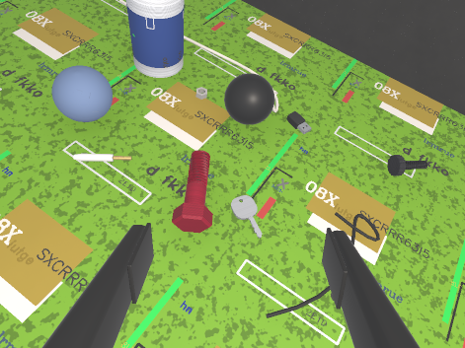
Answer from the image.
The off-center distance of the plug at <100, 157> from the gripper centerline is 14 centimetres left.
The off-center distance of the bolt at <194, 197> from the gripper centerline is 4 centimetres left.
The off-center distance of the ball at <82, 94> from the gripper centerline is 15 centimetres left.
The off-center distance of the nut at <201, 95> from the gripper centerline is 5 centimetres left.
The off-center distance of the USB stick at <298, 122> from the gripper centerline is 6 centimetres right.
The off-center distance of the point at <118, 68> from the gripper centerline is 15 centimetres left.
